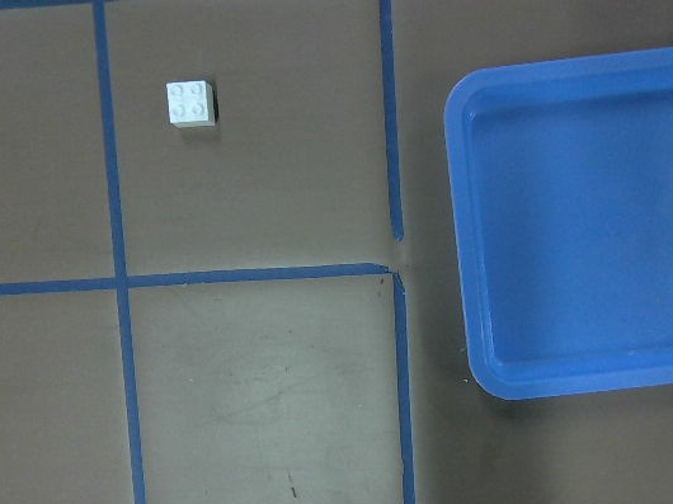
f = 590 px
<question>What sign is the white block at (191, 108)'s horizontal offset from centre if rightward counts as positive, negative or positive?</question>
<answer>negative</answer>
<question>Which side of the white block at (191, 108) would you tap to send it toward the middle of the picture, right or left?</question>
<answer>left</answer>
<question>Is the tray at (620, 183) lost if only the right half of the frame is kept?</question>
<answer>no</answer>
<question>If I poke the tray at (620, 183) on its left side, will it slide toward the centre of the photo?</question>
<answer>no</answer>
